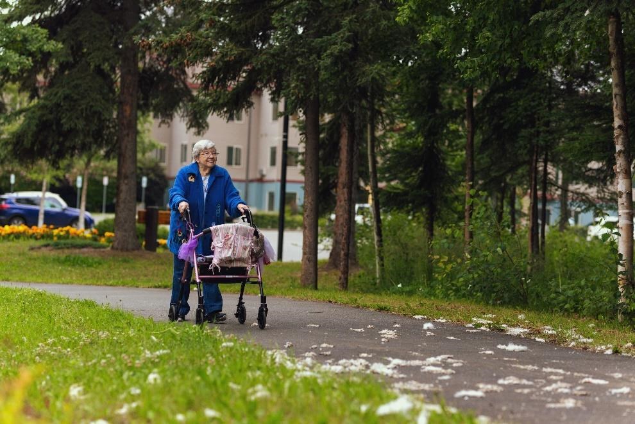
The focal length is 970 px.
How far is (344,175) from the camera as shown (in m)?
17.9

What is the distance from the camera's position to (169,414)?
4.84 metres

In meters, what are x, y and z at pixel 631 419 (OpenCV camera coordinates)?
(1.81, 1.19, 5.61)

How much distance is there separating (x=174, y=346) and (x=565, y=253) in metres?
10.8

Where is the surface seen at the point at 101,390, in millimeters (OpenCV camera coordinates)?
(-1276, 1056, 5750)

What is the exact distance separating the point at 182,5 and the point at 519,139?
680 cm

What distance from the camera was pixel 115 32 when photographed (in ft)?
82.1

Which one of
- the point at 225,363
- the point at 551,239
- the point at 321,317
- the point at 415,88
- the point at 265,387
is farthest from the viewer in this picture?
the point at 551,239

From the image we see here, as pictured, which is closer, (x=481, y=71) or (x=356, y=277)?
(x=481, y=71)

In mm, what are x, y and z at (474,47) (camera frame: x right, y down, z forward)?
(2089, -2182, 12898)

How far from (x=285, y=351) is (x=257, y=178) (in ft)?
196

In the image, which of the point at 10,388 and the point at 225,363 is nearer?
the point at 10,388

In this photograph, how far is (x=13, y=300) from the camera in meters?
12.4

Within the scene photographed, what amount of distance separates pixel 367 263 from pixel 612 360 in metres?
13.1

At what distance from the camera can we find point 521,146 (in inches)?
741

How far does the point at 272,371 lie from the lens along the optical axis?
628 cm

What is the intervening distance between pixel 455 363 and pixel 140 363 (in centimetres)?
240

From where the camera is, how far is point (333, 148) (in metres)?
24.7

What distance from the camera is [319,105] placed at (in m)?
18.8

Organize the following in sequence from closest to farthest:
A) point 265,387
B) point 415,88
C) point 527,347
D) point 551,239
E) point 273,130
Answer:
1. point 265,387
2. point 527,347
3. point 415,88
4. point 551,239
5. point 273,130

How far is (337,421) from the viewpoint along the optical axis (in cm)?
468

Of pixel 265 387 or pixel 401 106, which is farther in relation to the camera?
pixel 401 106

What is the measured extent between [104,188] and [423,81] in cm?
4563
